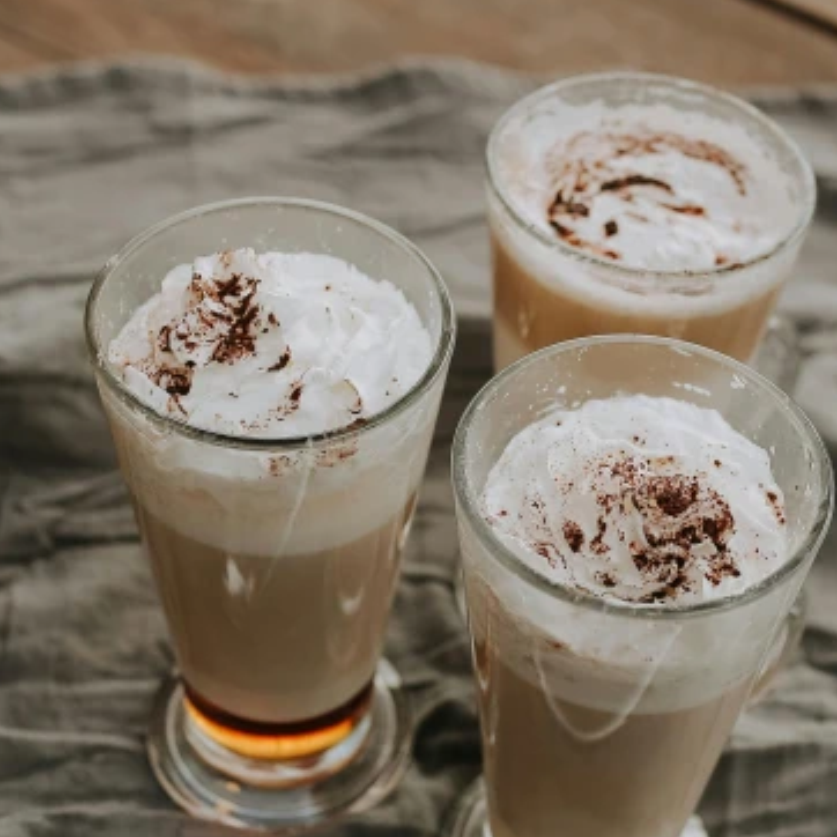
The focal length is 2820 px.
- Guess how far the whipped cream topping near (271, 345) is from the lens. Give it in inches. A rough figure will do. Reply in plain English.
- The whipped cream topping near (271, 345) appears at a camera distance of 24 inches.
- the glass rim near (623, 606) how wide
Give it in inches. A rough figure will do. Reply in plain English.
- For the glass rim near (623, 606), the width is 3 inches.
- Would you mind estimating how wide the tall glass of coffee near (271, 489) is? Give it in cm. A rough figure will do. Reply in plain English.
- Measured across, the tall glass of coffee near (271, 489) comes to 6 centimeters.
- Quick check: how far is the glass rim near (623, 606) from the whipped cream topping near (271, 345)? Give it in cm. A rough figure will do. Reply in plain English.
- The 3D distance between the glass rim near (623, 606) and the whipped cream topping near (271, 345) comes to 11 centimeters.
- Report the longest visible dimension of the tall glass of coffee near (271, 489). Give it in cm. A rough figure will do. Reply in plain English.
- The actual length of the tall glass of coffee near (271, 489) is close to 14 centimeters.
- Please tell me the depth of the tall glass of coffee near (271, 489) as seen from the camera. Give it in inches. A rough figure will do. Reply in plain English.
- From the lens, the tall glass of coffee near (271, 489) is about 24 inches away.
